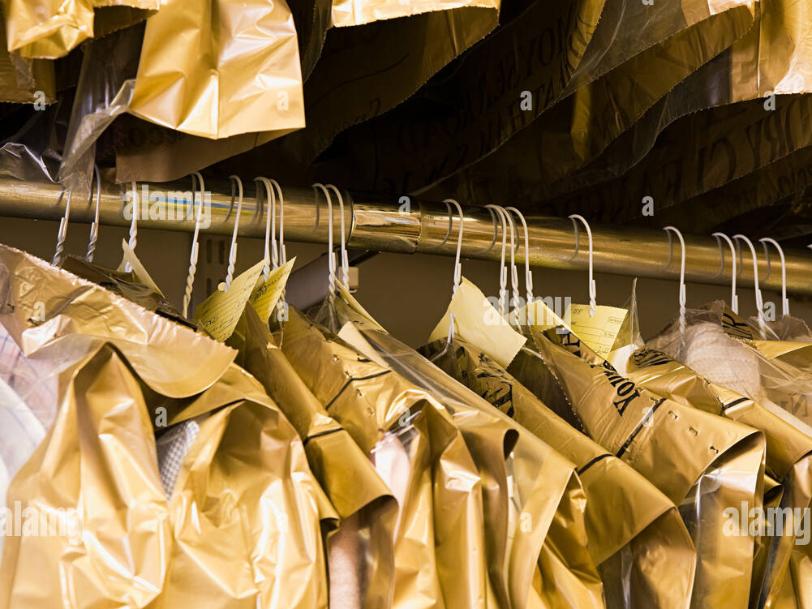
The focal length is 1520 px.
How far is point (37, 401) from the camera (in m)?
1.096
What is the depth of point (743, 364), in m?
1.430
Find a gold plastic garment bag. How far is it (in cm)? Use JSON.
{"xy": [526, 513], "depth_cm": 116.2}
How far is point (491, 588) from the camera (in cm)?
116.4
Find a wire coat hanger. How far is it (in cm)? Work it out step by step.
Pixel: (457, 275)
Edge pixels: (446, 353), (457, 201)
Size in pixels = √((457 − 446)² + (353 − 201)²) = 152 px
Physical size ≈ 14.2 cm
Distance = focal length × physical size ÷ size in pixels = 1520 × 14.2 ÷ 152 = 142.0 cm
